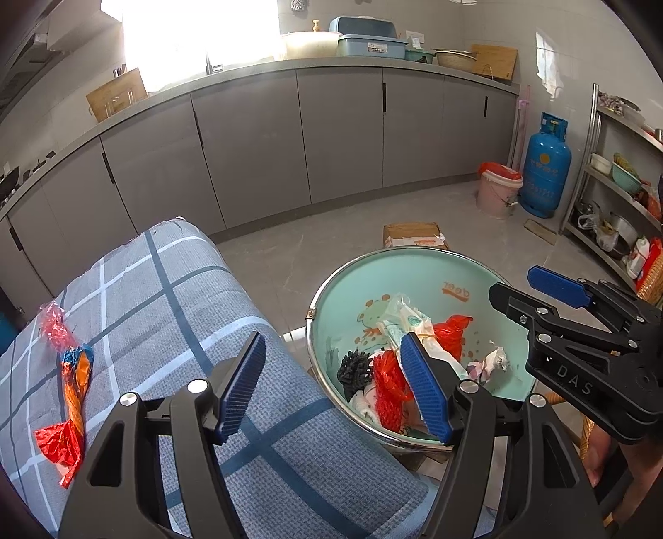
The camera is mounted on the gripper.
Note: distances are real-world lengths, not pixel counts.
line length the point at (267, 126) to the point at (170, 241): 78.1 cm
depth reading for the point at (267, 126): 89.5 cm
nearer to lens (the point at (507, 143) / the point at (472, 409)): The point at (472, 409)
